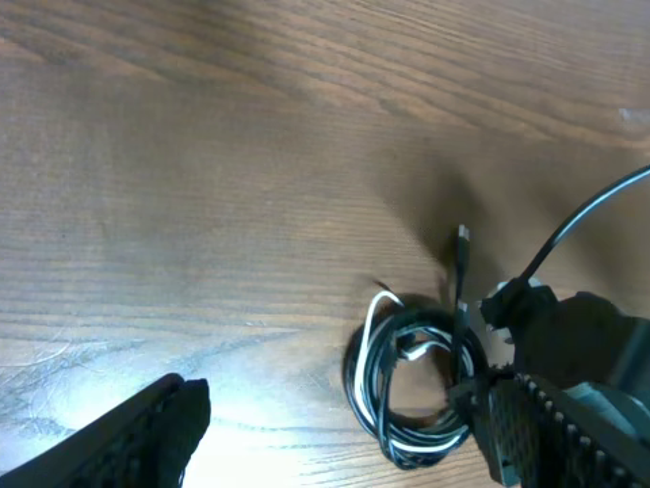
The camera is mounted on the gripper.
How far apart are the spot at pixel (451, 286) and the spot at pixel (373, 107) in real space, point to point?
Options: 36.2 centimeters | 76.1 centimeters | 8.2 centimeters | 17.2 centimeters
17.2 centimeters
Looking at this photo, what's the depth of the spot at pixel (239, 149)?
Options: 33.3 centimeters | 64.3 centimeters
33.3 centimeters
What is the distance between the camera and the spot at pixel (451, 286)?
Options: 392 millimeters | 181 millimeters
392 millimeters
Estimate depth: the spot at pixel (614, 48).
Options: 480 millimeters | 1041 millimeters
480 millimeters
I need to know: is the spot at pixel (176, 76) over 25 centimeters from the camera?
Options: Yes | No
Yes
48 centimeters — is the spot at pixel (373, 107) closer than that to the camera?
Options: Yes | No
Yes
